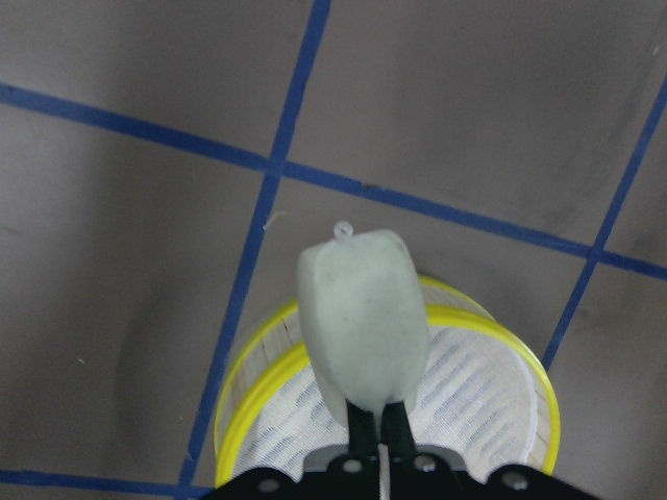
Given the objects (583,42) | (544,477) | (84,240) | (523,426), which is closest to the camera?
(544,477)

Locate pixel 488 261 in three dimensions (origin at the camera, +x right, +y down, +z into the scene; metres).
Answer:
(0.106, 0.009, 0.340)

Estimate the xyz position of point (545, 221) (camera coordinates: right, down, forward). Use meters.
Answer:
(0.146, -0.020, 0.340)

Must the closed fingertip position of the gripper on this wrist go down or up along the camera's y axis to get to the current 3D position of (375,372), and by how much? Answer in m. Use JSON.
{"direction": "up", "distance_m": 0.019}

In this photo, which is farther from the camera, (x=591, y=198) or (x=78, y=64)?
(x=591, y=198)

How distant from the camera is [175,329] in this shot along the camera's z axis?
0.304 meters

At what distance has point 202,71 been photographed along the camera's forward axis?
26.5cm

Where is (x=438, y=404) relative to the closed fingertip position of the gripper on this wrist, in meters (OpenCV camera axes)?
(0.057, 0.048, 0.169)

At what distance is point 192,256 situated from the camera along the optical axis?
0.293m

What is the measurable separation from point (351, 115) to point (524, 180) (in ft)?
0.423

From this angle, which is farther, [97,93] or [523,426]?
[523,426]

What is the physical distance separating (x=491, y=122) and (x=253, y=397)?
0.223 metres

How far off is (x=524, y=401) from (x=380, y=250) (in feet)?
0.755

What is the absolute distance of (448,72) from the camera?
29.4 centimetres

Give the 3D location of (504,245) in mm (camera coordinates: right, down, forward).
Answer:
(117, -3, 338)

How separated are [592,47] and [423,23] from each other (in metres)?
0.117

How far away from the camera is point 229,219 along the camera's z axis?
29.2 centimetres

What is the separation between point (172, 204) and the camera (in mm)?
282

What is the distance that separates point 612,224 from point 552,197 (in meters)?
0.057

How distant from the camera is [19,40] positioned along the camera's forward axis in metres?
0.242

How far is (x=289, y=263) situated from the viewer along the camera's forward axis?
30.8 cm

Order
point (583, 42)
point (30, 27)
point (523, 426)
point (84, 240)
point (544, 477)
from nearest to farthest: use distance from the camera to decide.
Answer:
point (544, 477), point (30, 27), point (84, 240), point (583, 42), point (523, 426)

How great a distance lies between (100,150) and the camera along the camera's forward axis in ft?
0.870

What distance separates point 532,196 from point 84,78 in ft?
0.929

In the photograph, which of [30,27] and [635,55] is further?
[635,55]

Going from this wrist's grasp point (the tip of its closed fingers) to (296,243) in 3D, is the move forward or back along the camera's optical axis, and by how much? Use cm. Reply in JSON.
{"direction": "forward", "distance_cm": 14.5}

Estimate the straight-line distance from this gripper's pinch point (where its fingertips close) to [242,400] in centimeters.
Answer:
13.3
